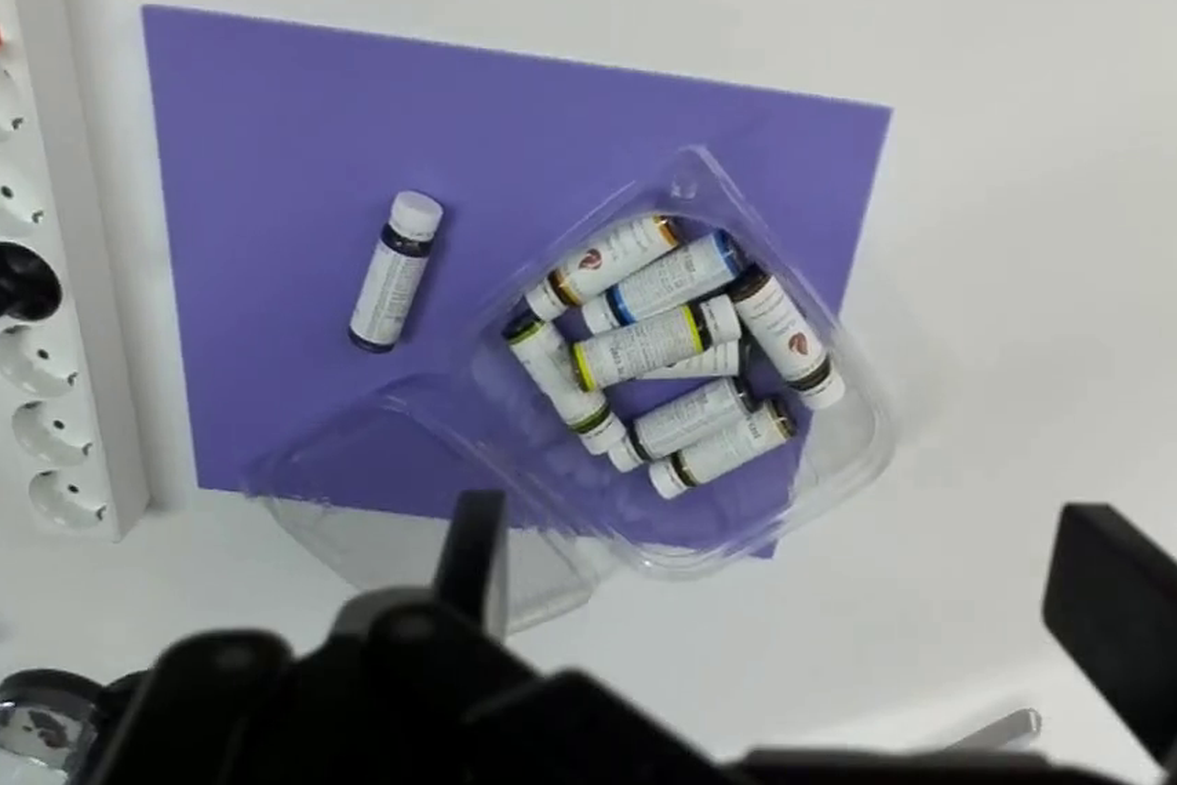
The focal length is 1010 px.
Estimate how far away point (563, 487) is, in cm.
55.4
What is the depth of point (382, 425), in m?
0.552
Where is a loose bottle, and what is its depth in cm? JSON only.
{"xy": [392, 277], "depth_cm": 47.7}
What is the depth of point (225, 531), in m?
0.599
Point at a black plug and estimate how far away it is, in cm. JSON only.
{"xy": [13, 287], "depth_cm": 45.8}
